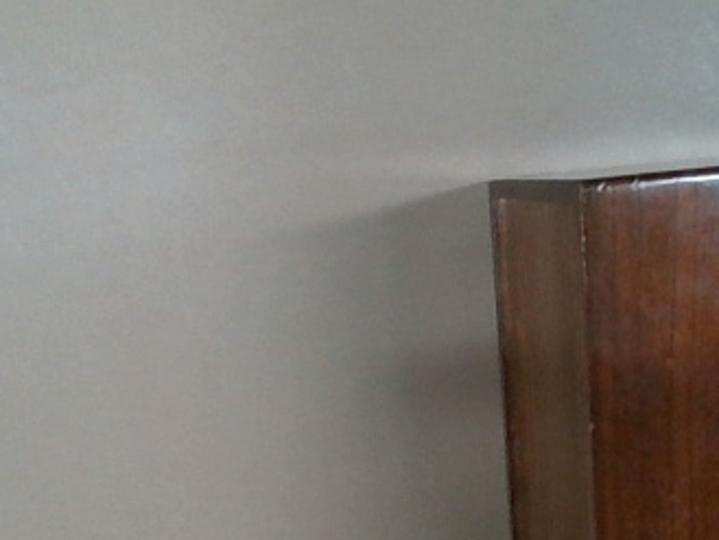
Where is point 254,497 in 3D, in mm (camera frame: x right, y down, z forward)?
(-79, 170, 620)

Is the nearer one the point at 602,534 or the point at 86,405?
the point at 602,534

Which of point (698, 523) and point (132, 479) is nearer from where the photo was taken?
point (698, 523)

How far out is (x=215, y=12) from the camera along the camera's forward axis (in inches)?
23.05

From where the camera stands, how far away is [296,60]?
59.1 centimetres

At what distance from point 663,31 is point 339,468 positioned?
378 millimetres

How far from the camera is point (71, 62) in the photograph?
0.585 m

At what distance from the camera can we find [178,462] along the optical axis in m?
0.616

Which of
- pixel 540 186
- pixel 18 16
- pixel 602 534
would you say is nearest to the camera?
pixel 602 534

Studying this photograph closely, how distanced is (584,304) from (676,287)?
0.136ft

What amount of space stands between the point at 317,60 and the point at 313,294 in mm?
161

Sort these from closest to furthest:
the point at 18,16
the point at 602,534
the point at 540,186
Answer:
the point at 602,534 < the point at 540,186 < the point at 18,16

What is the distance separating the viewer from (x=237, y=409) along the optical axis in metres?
0.614

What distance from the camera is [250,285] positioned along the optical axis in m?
0.605

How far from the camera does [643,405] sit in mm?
400

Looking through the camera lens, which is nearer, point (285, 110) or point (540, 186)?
point (540, 186)

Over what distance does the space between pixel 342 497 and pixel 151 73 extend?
0.334 meters

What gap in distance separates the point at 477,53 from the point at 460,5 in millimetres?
34

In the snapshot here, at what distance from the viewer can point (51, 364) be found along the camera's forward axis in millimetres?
605

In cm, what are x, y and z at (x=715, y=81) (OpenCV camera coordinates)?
(24.1, -12.7, 60.3)

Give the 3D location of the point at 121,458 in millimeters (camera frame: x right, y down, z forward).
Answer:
(-178, 140, 614)

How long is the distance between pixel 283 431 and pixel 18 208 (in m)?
0.249

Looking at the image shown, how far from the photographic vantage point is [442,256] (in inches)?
23.94
